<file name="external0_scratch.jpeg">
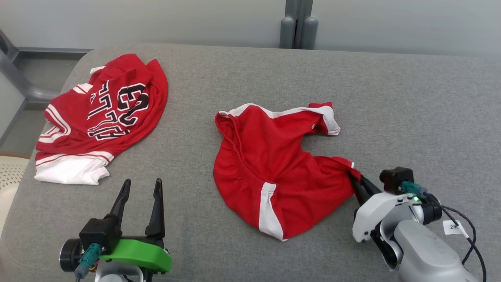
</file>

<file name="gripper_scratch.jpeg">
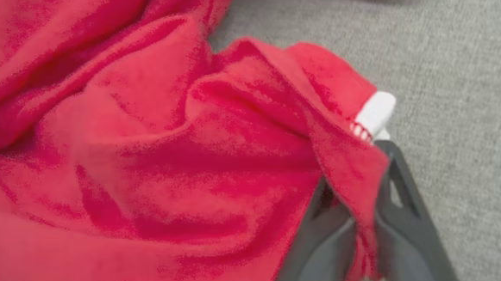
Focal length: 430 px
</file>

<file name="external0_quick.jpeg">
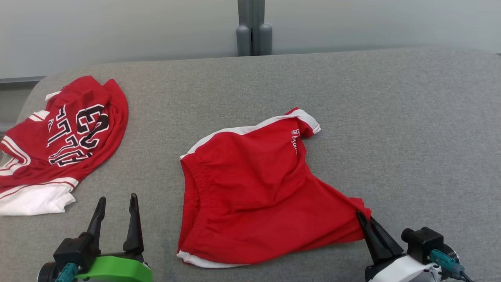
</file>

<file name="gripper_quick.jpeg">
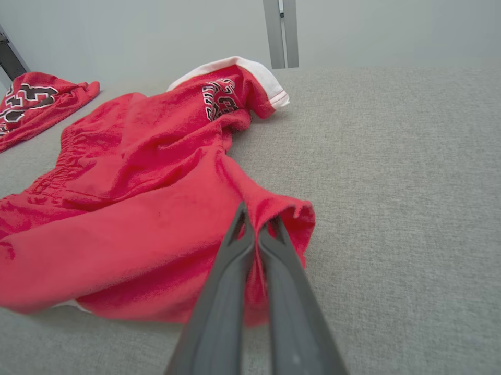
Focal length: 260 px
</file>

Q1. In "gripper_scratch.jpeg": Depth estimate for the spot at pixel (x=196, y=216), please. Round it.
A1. About 4 inches

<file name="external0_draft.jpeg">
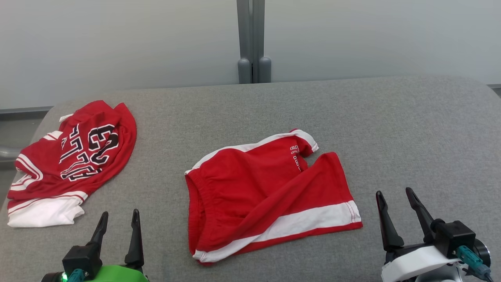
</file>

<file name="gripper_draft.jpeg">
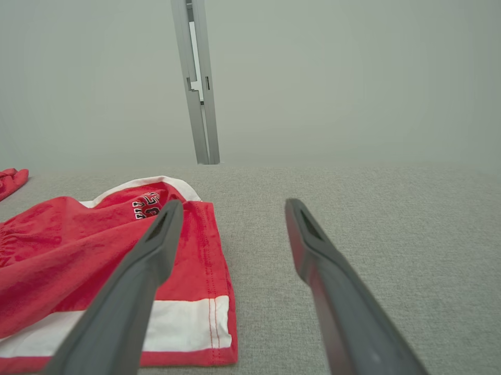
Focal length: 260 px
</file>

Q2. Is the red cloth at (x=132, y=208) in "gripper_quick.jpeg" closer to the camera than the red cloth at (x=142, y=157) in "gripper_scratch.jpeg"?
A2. No

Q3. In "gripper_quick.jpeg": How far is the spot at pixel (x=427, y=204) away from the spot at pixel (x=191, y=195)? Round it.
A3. About 6 inches

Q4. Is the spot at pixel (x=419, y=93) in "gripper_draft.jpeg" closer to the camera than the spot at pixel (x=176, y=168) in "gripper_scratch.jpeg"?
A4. No

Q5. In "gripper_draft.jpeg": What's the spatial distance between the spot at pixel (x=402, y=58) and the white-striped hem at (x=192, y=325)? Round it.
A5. About 30 inches

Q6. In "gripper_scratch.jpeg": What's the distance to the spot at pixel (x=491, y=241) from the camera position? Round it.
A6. About 4 inches

